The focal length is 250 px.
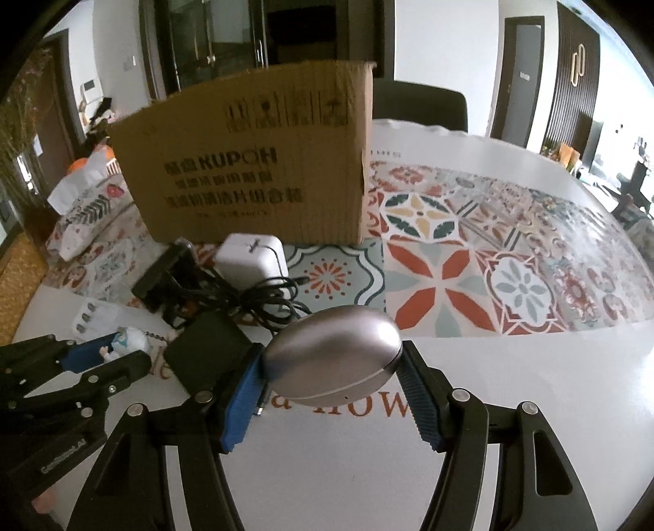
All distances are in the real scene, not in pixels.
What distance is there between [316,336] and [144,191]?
0.215m

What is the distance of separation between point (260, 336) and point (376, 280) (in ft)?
0.319

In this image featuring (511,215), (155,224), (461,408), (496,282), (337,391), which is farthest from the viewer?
(511,215)

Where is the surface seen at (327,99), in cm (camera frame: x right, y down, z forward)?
(-0.2, -10.6, 11.9)

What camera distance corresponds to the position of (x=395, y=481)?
102 mm

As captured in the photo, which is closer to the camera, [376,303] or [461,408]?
[461,408]

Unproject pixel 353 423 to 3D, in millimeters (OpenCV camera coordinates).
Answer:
(13, 81, 126)

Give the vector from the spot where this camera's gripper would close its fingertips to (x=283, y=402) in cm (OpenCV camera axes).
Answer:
(-2.9, 3.6, 0.6)

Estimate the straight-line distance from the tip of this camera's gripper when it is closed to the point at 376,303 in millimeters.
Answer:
63

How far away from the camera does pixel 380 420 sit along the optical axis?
0.127 meters

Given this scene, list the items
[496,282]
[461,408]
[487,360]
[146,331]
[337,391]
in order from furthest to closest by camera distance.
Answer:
[496,282]
[146,331]
[487,360]
[337,391]
[461,408]

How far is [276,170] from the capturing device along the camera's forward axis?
0.161 m

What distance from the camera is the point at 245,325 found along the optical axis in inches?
6.69

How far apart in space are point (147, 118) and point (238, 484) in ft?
0.831

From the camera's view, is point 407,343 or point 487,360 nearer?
point 407,343

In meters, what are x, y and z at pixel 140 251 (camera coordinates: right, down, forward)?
(-0.225, -0.035, 0.235)

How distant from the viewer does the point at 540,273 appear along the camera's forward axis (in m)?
0.192

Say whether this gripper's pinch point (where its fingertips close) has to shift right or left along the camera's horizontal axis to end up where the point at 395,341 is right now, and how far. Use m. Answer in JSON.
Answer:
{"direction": "right", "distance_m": 0.025}

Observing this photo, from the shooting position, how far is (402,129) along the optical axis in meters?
0.481

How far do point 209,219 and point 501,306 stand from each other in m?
0.261

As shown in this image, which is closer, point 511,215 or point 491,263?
point 491,263

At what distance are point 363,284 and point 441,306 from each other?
2.44 inches

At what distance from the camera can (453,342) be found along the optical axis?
0.156 m

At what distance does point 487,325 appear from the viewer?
16.2 cm

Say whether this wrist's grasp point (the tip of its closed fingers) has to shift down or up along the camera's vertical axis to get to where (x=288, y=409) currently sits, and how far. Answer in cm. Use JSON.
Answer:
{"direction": "down", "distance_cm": 3.9}

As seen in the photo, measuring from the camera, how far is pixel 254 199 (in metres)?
0.183
